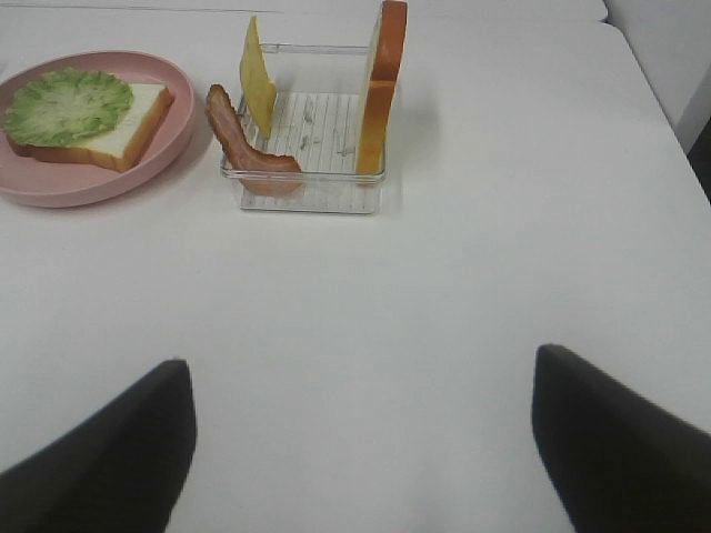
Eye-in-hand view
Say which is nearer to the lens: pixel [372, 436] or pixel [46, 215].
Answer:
pixel [372, 436]
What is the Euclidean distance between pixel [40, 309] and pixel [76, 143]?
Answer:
approximately 0.160m
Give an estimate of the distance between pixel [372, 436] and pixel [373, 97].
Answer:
approximately 0.246m
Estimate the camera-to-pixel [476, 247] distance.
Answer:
approximately 0.451m
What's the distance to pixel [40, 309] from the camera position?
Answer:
approximately 0.413m
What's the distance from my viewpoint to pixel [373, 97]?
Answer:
approximately 0.425m
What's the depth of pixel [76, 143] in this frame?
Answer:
approximately 0.494m
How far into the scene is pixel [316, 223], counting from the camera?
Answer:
approximately 0.468m
